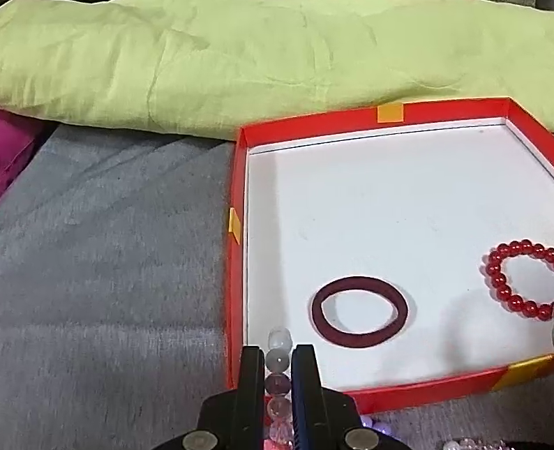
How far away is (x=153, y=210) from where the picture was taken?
34.2 centimetres

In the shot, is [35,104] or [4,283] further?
[35,104]

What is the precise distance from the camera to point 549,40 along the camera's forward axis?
15.35 inches

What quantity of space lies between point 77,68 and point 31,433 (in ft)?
1.039

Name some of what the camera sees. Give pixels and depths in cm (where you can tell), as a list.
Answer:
- red bead bracelet [533, 282]
- red tray [376, 202]: 30.6 cm
- folded green blanket [271, 63]: 36.9 cm
- dark red hair tie [362, 314]

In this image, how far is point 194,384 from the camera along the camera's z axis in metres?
0.214

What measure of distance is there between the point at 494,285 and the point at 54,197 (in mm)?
377

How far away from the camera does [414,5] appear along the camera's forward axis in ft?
1.440

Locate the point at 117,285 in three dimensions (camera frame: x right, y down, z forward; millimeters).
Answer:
(-111, 41, 281)

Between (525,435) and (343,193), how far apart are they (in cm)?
21.2

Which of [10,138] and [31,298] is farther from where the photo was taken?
[10,138]

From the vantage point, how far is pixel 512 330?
20.6 centimetres

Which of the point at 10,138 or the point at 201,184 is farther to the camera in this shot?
the point at 10,138

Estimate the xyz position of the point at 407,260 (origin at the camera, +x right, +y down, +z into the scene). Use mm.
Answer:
(82, 22, 258)

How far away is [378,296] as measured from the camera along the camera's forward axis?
0.779ft

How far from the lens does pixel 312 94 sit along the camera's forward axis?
37.2 cm

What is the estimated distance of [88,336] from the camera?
24.6 cm

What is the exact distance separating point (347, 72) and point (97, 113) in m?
0.238
